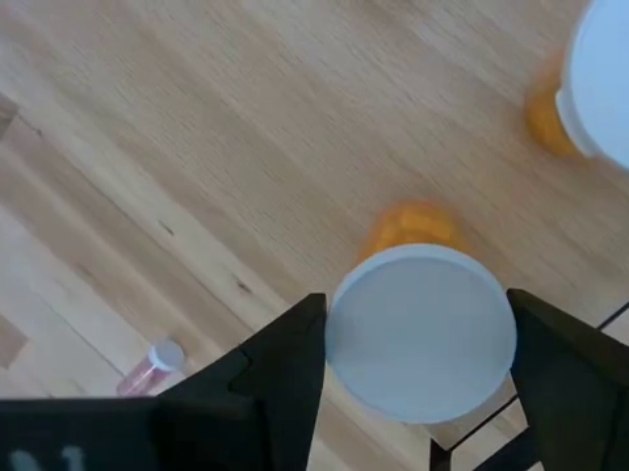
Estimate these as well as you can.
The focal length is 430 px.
Quick check: width of the white cap near (422, 329), in millimeters? Tell me briefly.
Answer: I'd say 42 millimeters.
Depth of the pink bottle near (162, 361) from the viewer, in millimeters? Tell me briefly.
Answer: The depth is 341 millimeters.
